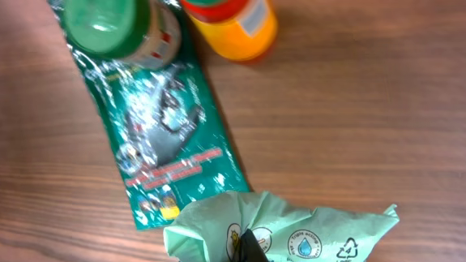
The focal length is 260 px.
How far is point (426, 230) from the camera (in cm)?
25.0
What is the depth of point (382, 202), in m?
0.255
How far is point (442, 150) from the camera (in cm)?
23.7
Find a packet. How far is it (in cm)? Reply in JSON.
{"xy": [177, 166], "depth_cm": 28.0}
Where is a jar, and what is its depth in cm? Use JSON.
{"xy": [126, 31], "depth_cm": 19.5}
